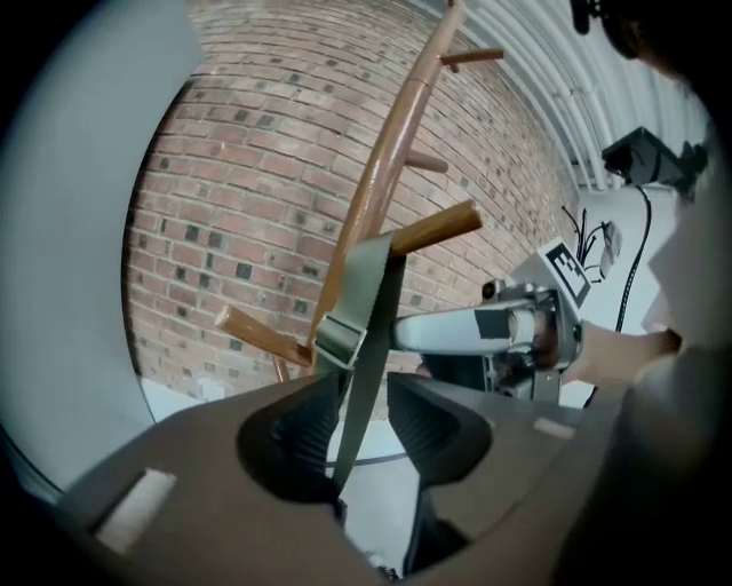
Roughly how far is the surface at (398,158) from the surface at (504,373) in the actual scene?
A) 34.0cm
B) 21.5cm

B

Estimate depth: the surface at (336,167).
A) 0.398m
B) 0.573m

A

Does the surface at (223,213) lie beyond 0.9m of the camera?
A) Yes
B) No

B

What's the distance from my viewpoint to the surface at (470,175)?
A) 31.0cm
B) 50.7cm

B

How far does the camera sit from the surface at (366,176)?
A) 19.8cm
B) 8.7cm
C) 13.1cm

C

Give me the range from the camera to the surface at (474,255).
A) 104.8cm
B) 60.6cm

B

